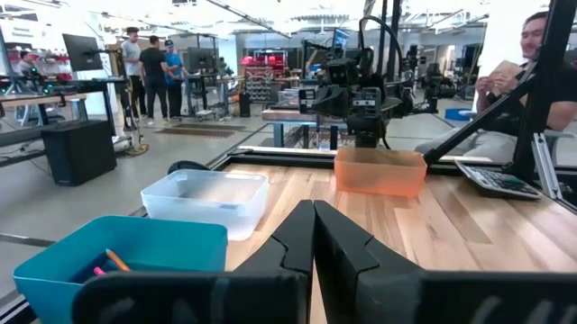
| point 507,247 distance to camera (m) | 0.431 |
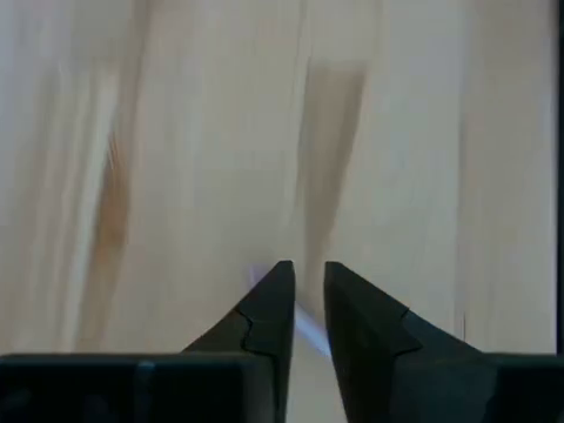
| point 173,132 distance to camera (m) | 0.195 |
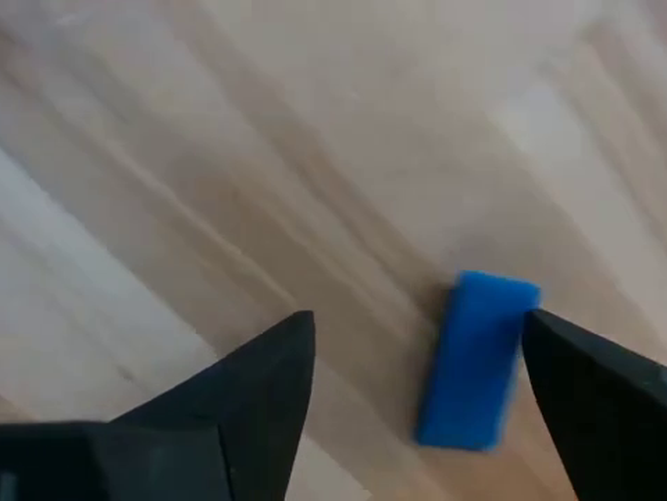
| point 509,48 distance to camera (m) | 0.103 |
